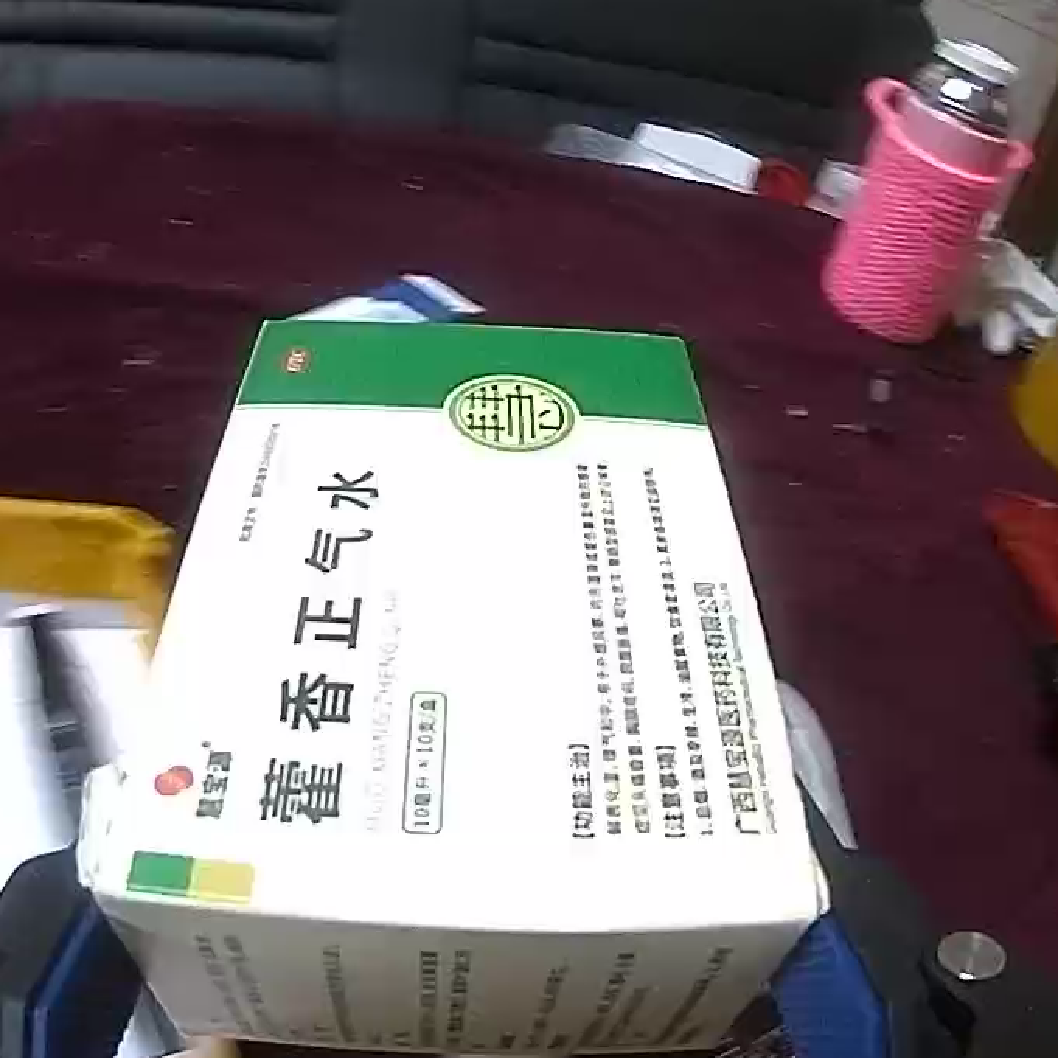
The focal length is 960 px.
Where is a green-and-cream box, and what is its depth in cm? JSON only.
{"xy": [463, 780], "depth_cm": 8.8}
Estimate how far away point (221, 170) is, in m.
0.55
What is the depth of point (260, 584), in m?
0.10
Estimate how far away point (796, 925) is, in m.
0.08
